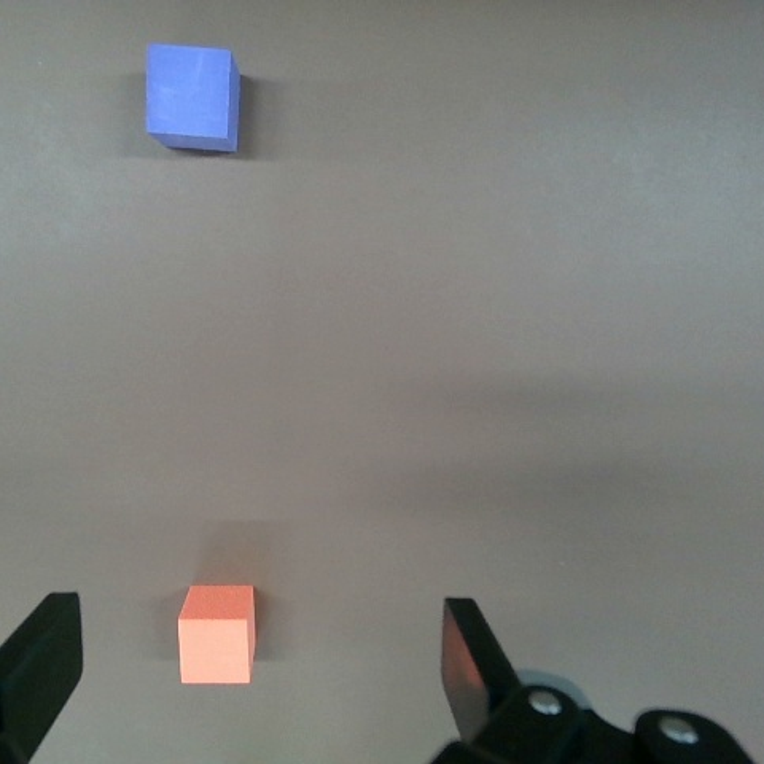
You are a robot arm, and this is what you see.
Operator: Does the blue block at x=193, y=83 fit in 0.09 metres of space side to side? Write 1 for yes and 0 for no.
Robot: 1
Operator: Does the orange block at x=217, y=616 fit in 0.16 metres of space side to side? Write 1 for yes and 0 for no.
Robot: 1
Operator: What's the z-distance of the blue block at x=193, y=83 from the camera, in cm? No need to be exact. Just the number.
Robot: 44
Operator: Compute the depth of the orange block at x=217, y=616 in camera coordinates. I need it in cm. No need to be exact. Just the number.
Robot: 54
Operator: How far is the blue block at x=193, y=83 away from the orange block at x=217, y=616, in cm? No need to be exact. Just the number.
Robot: 43
